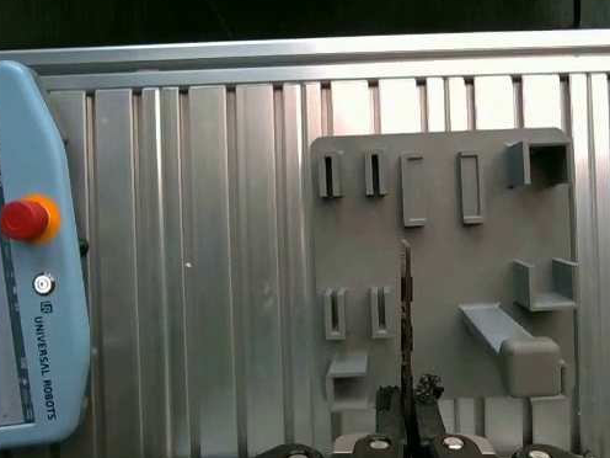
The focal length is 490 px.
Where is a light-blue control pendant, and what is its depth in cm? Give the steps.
Position in the image: (25, 297)
Endpoints: (35, 79), (35, 443)
Apparent size = 443 − 79 = 364 px
Real size ≈ 27.7 cm
Distance = focal length × real size ÷ apparent size = 490 × 27.7 ÷ 364 = 37.3 cm
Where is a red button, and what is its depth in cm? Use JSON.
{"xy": [21, 218], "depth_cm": 34.5}
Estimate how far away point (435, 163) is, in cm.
39.4
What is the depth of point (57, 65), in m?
0.402
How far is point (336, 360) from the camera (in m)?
0.385
